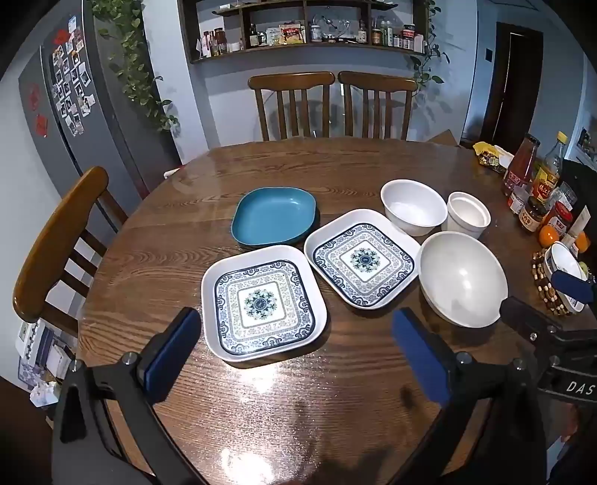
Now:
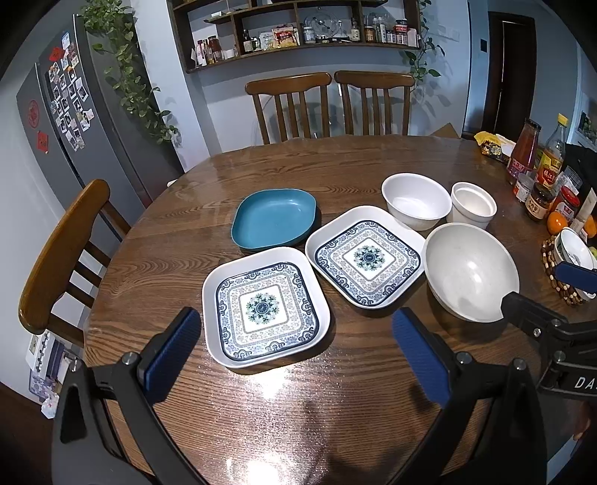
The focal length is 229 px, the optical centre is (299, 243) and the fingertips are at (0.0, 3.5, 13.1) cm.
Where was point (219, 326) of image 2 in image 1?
[217, 320]
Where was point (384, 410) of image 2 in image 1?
[375, 407]
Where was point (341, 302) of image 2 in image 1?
[337, 301]
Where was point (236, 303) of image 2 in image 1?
[235, 298]
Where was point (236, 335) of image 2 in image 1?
[234, 330]
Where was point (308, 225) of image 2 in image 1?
[308, 224]
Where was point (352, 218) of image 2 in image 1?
[350, 220]
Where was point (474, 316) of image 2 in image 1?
[462, 321]
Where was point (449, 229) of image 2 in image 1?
[443, 237]
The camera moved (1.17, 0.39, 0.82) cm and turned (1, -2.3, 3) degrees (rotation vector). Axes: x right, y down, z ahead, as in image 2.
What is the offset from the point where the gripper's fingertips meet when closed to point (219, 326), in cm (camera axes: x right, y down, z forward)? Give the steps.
In image 1: (217, 320)
Lens distortion: small
Without the rotation = (217, 320) rotated by (-1, 2.3, -3) degrees = (231, 327)
Parallax in x = 231 - 219 = 12 px
Pixels from centre = 231 - 299 = -68 px
Depth = (focal length * move right - pixels from centre * move ahead) / parallax = (229 * 1.17 - (-68) * 0.82) / 12 = (267.93 - (-55.76)) / 12 = 323.69 / 12 = 27.0 cm
Right of the camera ~ -10.4 cm
Down from the camera ~ 10.7 cm
From the fingertips = (right, down, depth) - fingertips = (-10.4, 10.7, 27.0) - (0.0, 3.5, 13.1) = (-10.4, 7.2, 13.9) cm
Would closing now pinch that exact spot? no
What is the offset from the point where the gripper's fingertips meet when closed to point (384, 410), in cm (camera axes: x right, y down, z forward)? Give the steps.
In image 1: (375, 407)
Lens distortion: large, but it has little effect on this depth
Without the rotation = (375, 407) rotated by (-1, 2.3, -3) degrees = (395, 411)
Parallax in x = 395 - 384 = 11 px
Pixels from centre = 395 - 299 = 96 px
Depth = (focal length * move right - pixels from centre * move ahead) / parallax = (229 * 1.17 - 96 * 0.82) / 11 = (267.93 - 78.72) / 11 = 189.21 / 11 = 17.2 cm
Right of the camera ~ 8.4 cm
Down from the camera ~ 16.7 cm
From the fingertips = (right, down, depth) - fingertips = (8.4, 16.7, 17.2) - (0.0, 3.5, 13.1) = (8.4, 13.2, 4.1) cm
Would closing now pinch that exact spot? no
